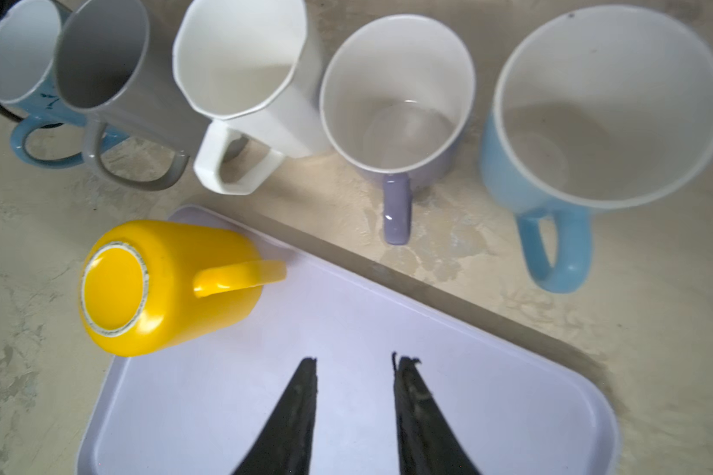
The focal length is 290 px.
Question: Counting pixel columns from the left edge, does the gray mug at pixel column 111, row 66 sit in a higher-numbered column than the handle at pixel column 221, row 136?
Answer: No

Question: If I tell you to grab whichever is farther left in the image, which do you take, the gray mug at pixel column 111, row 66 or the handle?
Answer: The gray mug

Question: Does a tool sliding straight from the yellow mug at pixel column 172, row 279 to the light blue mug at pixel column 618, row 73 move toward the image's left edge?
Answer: No

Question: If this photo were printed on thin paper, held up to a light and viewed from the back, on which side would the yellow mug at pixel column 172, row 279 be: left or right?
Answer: Right

